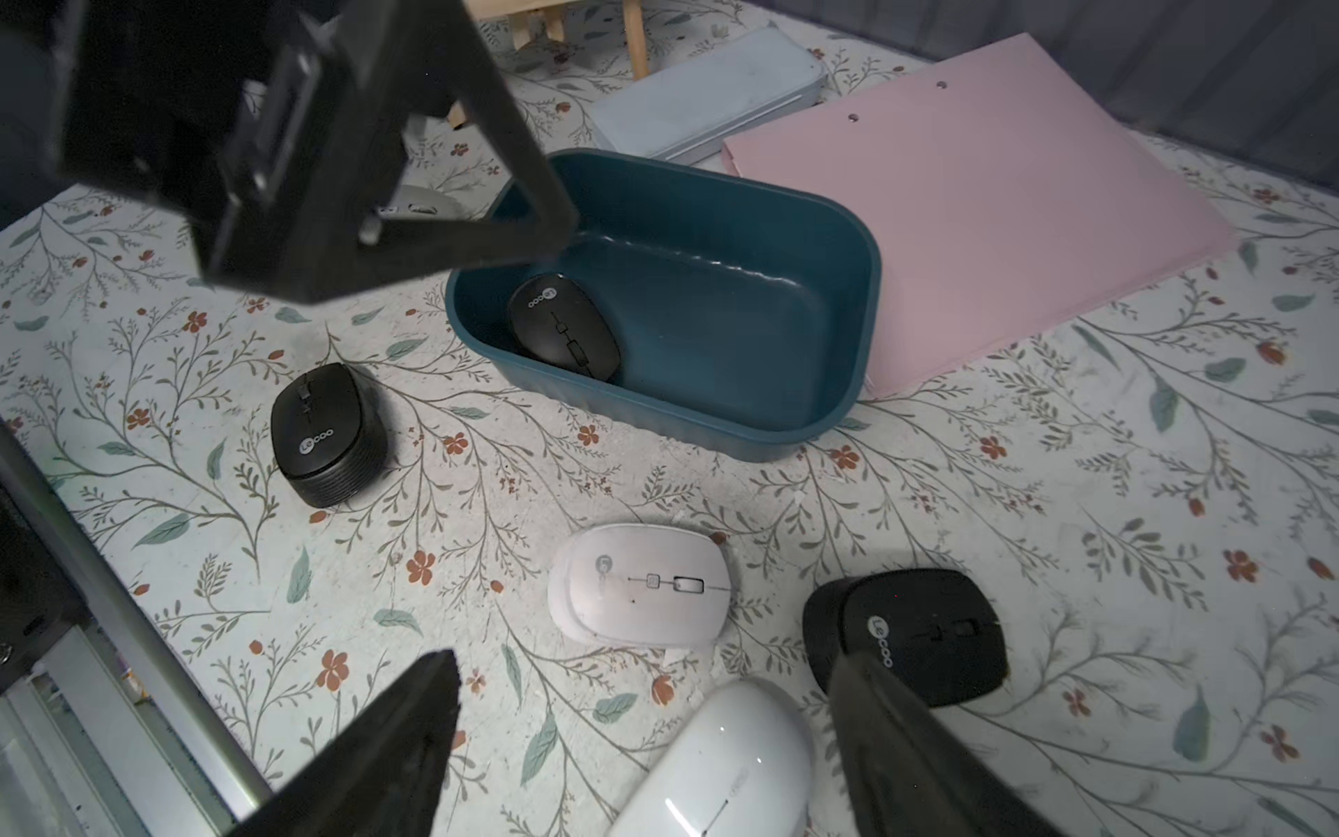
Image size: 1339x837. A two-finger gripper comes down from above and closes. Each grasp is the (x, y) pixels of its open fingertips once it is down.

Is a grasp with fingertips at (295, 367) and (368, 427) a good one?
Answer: No

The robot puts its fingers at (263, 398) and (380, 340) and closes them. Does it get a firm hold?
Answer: No

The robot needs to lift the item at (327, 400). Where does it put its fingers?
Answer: [[272, 467], [399, 407]]

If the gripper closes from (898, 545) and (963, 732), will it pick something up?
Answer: Yes

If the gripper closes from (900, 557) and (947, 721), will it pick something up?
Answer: Yes

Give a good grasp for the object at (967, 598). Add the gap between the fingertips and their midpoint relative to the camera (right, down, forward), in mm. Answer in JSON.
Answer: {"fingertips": [[879, 551], [916, 732]], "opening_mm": 80, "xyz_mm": [129, 110, 245]}

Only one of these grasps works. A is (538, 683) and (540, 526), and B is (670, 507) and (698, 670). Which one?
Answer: B

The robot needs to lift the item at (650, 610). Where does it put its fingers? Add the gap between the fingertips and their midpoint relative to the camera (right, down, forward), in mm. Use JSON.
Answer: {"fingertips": [[639, 672], [640, 511]], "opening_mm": 79, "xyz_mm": [-5, 92, 262]}

